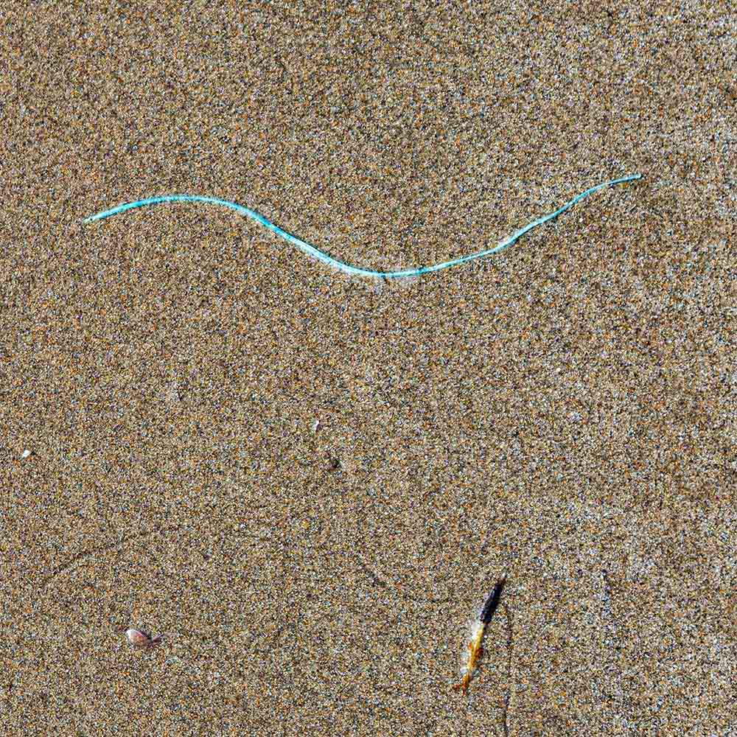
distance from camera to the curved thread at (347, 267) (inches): 14.5
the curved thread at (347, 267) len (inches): 7.9
